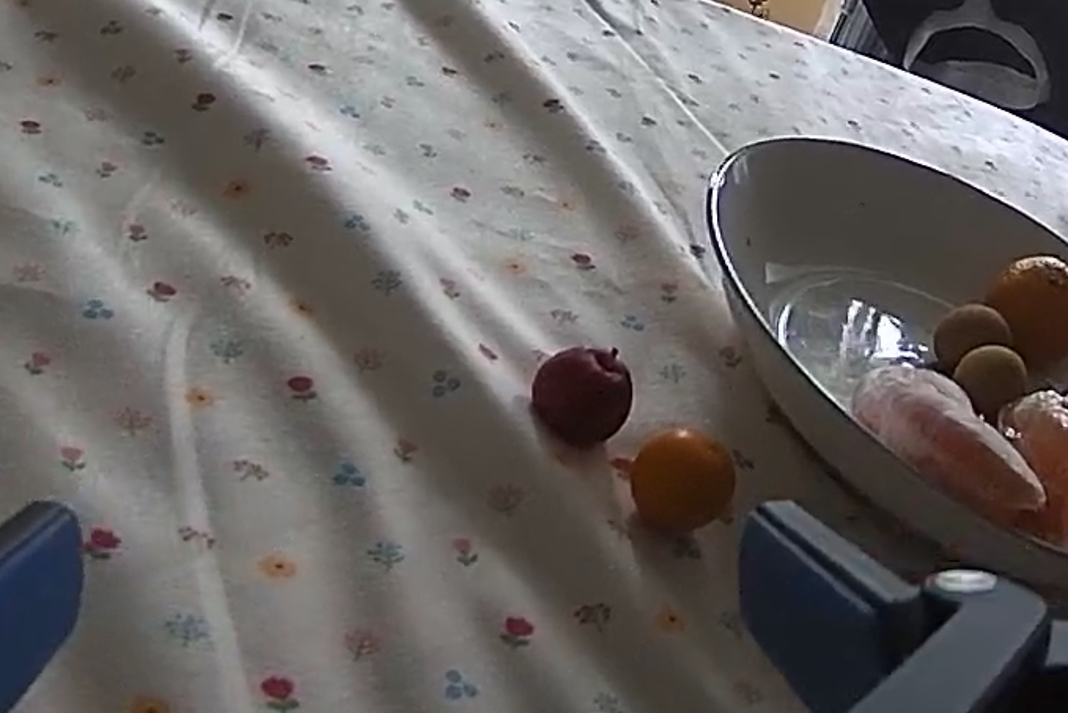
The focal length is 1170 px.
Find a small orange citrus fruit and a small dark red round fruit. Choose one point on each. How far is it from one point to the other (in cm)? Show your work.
Small orange citrus fruit: pixel (680, 471), depth ≈ 26.9 cm
Small dark red round fruit: pixel (584, 386), depth ≈ 28.7 cm
Difference in the image plane ≈ 2.8 cm
Depth difference = 28.7 − 26.9 = 1.8 cm
Total distance = √(difference in the image plane² + depth difference²) = √(2.8² + 1.8²) = 3.3 cm
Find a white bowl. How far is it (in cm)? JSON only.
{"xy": [845, 251], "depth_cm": 39.3}
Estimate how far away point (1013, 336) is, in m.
0.371
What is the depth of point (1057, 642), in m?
0.086
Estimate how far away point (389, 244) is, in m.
0.321
